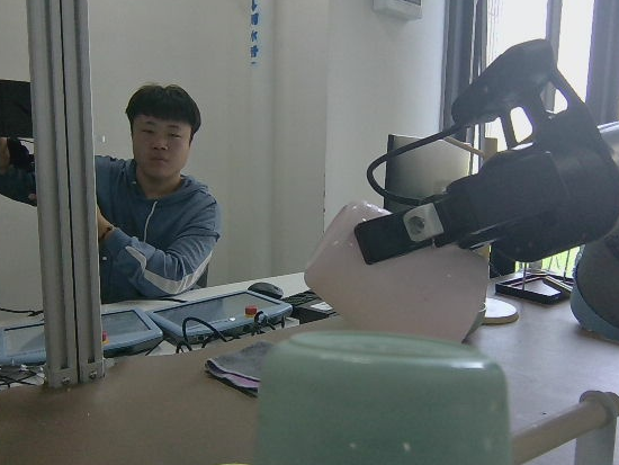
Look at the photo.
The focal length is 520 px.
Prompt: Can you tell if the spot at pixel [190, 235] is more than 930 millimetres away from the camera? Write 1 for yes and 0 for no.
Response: 1

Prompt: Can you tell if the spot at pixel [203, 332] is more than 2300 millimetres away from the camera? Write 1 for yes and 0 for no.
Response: 0

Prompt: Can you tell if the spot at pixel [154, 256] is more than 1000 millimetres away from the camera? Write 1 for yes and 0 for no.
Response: 1

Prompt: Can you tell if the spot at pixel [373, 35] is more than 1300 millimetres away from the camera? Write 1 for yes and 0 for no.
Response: 1

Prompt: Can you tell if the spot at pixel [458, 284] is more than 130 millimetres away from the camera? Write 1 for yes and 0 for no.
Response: 1

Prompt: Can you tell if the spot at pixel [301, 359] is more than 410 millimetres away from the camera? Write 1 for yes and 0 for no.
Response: 0

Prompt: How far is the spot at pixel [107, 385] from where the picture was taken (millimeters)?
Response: It's about 670 millimetres away.

